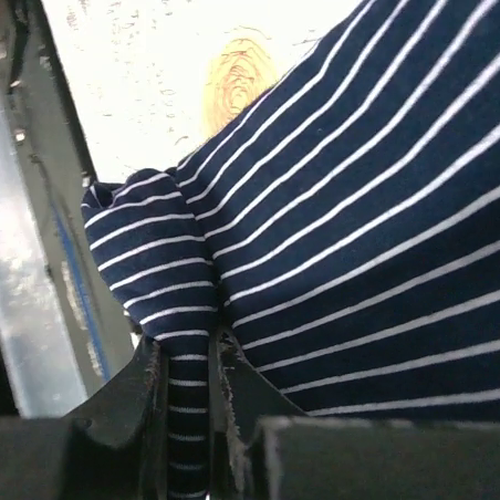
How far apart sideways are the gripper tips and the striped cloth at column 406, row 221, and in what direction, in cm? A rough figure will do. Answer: right: 4
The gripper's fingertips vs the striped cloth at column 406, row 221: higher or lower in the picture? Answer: lower
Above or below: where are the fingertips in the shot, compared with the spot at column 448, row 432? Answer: above
